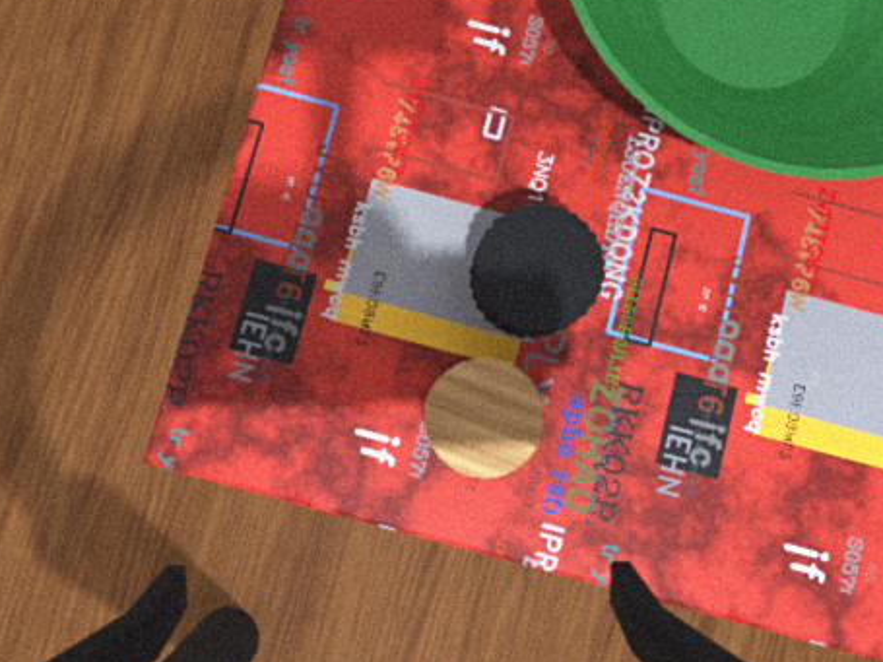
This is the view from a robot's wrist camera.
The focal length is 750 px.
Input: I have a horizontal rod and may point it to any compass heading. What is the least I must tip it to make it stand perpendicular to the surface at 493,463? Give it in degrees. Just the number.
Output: 90
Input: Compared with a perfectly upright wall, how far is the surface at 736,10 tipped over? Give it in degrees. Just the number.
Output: 90
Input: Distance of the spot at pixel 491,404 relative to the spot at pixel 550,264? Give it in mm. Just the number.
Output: 52
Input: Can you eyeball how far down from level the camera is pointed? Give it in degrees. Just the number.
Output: 85
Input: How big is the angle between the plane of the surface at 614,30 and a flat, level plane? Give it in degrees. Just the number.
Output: 47
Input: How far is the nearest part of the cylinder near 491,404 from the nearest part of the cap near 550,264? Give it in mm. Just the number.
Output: 13
